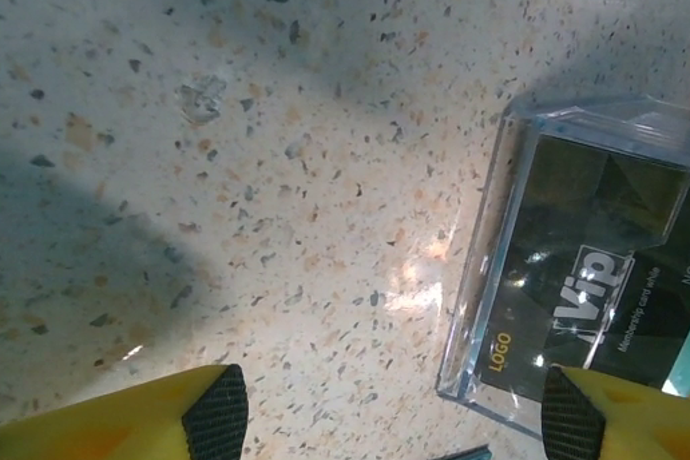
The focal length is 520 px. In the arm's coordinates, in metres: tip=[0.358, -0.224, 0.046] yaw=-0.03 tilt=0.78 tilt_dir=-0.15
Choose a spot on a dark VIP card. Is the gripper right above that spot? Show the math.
Dark VIP card: pixel (601, 282)
Going straight down, the gripper lands at: (284, 298)
Gap right in the picture ≈ 0.080 m
Gap up in the picture ≈ -0.021 m, ignoring height (the point only appears above the landing spot because of the viewpoint)
Picture right, in the arm's axes = (cos(yaw), sin(yaw)) = (cos(-0.03), sin(-0.03)) = (1.000, -0.030)
Picture up, in the arm's axes = (-sin(yaw), cos(yaw)) = (0.030, 1.000)
Move = gap right * picture right + gap up * picture up = 0.080 * (1.000, -0.030) + (-0.021) * (0.030, 1.000) = (0.079, -0.023) m
Goal = tip + move = (0.358, -0.224) + (0.079, -0.023) = (0.437, -0.247) m
Length of the move = sqrt(0.079^2 + (-0.023)^2) = 0.082 m
Lined up (within 0.02 m)? 0.082 >= 0.02, so no
